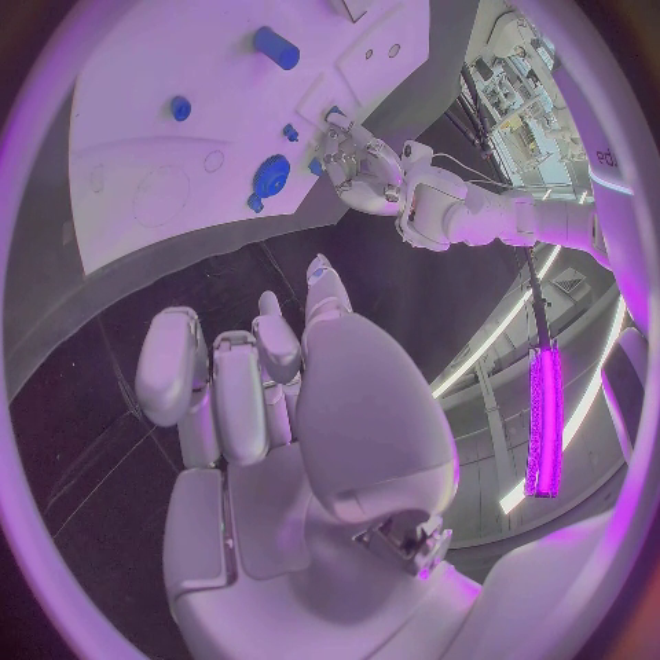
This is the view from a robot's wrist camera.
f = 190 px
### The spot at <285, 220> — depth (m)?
0.408 meters

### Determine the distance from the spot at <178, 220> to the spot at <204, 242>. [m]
0.078 meters

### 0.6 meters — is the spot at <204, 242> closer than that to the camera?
yep

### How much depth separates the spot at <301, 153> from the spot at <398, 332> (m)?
0.864 meters

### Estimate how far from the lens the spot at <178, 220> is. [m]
0.163 meters

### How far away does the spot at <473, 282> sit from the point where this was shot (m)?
0.950 meters

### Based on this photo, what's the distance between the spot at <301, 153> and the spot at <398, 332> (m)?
1.025 meters

